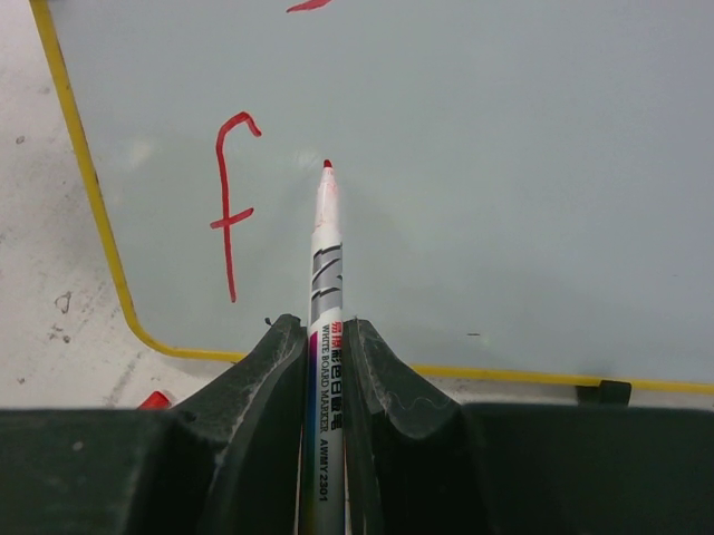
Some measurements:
1. Which of the red marker at 325,240 or the whiteboard at 533,167 is the shorter distance from the camera? Use a full sentence.
In the depth comparison of the red marker at 325,240 and the whiteboard at 533,167, the closer one is the red marker.
2. What's the length of the vector from the red marker at 325,240 to point 296,149? Use a full sentence.
A string stretched from the red marker at 325,240 to point 296,149 would measure 2.3 in.
3. At what distance from the camera does point 346,363 appear? Tell me briefly.
The distance between the lens and point 346,363 is 4.6 in.
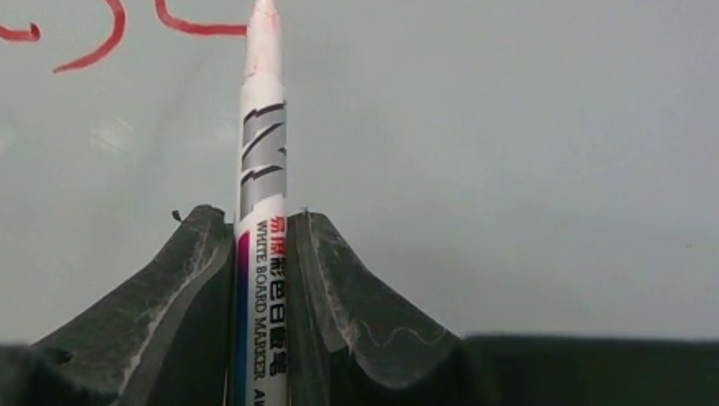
4. Which of the white-barrelled red marker at 260,120 or point 668,166 is the shorter distance from the camera? Use a full sentence.
In the depth comparison of the white-barrelled red marker at 260,120 and point 668,166, the closer one is the white-barrelled red marker at 260,120.
5. What's the length of the vector from point 27,68 to point 520,280? Use a full sentence.
A string stretched from point 27,68 to point 520,280 would measure 6.7 in.
6. At what distance from the camera does point 433,326 appear? Tell me briefly.
The distance between the lens and point 433,326 is 3.4 in.
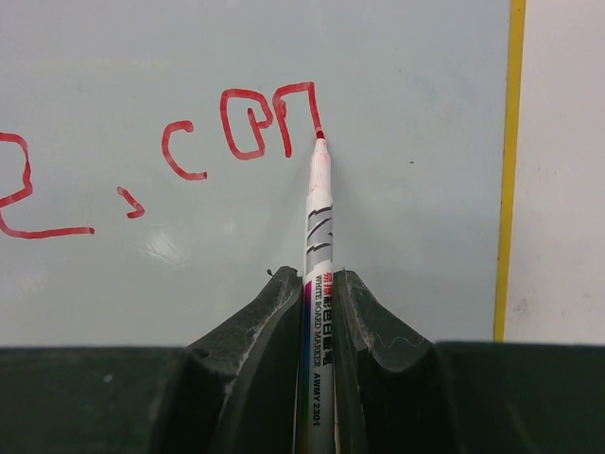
7. Which of the marker at 317,213 or point 500,299 is the shorter distance from the camera? Use a full sentence.
In the depth comparison of the marker at 317,213 and point 500,299, the closer one is the marker at 317,213.
8. What's the length of the vector from point 25,21 to the marker at 317,213? Use a full sentence.
A string stretched from point 25,21 to the marker at 317,213 would measure 4.6 in.
9. At what distance from the camera does point 474,118 appear? Tell me briefly.
The distance between the lens and point 474,118 is 6.8 in.
